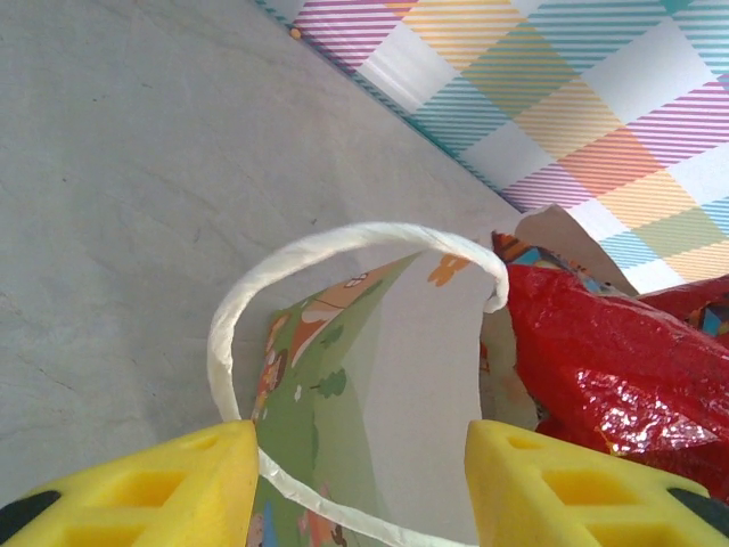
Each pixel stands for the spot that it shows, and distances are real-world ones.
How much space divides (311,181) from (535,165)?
0.317 m

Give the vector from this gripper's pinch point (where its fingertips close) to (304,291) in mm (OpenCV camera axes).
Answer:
(-49, -20, 316)

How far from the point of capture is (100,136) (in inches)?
13.48

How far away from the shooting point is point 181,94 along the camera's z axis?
0.390 metres

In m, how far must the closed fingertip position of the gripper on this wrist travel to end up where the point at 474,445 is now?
0.023

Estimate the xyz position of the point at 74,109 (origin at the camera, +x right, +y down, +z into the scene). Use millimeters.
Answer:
(-216, -125, 337)

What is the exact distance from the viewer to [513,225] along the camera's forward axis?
0.619m

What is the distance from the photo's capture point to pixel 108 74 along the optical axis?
358mm

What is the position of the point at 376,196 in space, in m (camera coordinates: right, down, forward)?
(0.020, -0.085, 0.488)

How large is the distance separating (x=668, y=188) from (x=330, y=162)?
431 millimetres

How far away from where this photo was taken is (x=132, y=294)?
32.7 centimetres

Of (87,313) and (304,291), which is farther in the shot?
(304,291)

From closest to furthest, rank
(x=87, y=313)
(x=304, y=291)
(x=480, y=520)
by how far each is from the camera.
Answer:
(x=480, y=520) → (x=87, y=313) → (x=304, y=291)

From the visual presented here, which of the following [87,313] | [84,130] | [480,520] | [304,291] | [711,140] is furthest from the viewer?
[711,140]

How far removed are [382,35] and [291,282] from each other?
0.958 feet

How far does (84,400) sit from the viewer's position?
294 millimetres

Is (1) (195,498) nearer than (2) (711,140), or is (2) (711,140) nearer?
(1) (195,498)

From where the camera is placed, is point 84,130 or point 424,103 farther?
point 424,103

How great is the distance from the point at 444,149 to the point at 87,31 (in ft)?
1.363

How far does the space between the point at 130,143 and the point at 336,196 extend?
192mm

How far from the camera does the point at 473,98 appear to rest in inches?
20.57

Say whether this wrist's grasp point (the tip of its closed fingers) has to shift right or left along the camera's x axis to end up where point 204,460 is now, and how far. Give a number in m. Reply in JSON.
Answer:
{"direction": "left", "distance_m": 0.026}

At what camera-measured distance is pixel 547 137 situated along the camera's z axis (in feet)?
1.778

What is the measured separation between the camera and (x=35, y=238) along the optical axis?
302 millimetres

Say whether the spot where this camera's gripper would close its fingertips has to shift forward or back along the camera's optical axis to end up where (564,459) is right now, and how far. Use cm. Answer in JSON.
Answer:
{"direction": "back", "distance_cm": 2.1}

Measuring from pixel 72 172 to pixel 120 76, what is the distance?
0.316 ft

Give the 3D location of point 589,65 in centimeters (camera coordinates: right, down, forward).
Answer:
(23.7, -21.5, 45.4)
